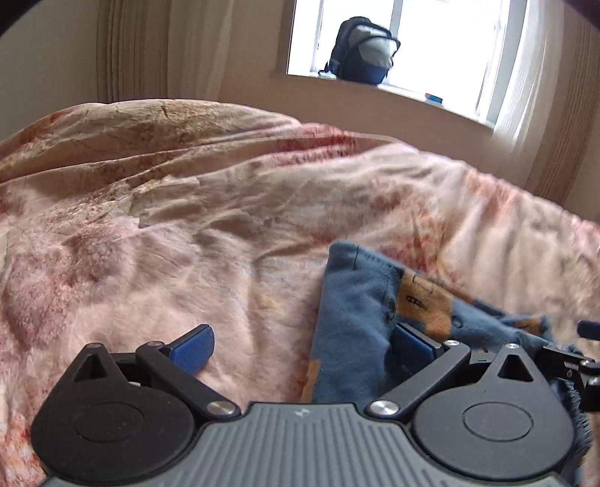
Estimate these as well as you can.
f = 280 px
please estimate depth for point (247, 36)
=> 117.9 centimeters
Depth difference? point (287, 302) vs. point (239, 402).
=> 5.8 centimeters
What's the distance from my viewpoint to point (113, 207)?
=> 23.3 centimeters
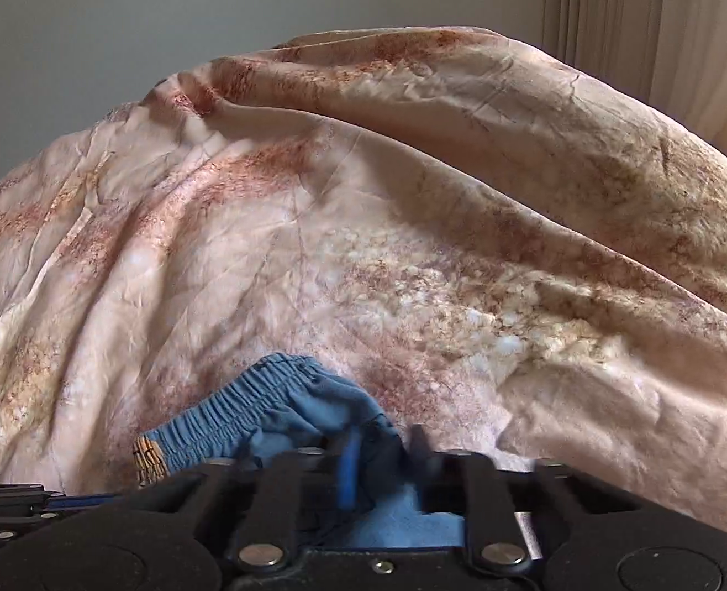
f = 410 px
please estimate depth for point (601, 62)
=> 133.7 centimeters
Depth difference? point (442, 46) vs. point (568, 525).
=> 31.1 centimeters
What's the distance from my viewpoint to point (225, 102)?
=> 50.0 centimeters
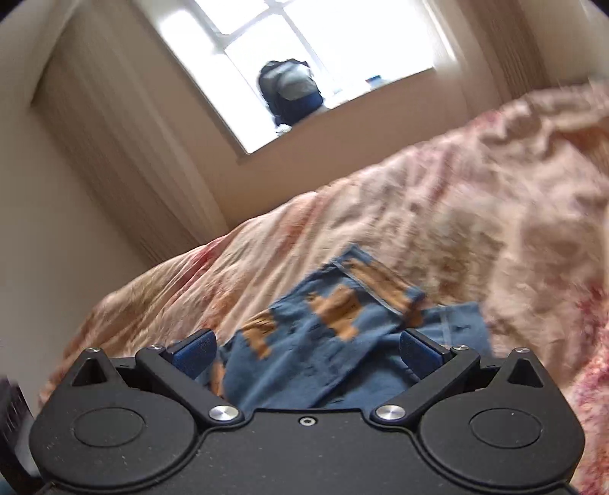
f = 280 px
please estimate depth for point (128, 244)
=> 219.3 centimeters
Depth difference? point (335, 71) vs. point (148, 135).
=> 34.2 centimeters
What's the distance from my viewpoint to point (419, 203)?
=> 32.3 centimeters
